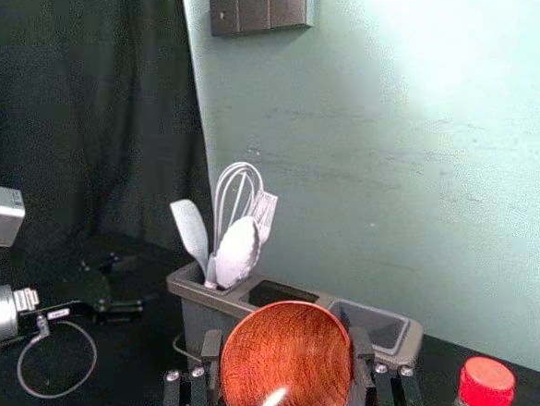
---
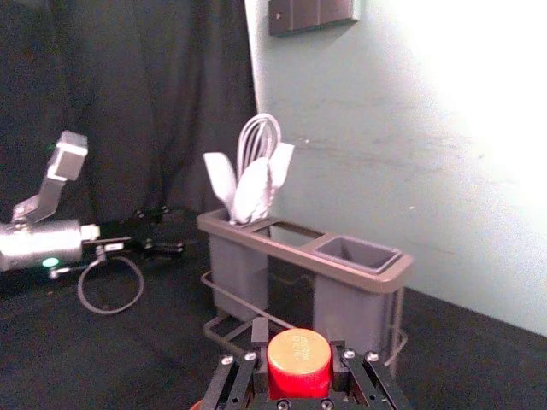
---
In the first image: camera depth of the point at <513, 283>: 72 cm
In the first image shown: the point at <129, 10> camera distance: 85 cm
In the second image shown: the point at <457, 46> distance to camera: 67 cm
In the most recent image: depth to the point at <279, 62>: 97 cm
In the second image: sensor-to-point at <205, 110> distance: 100 cm
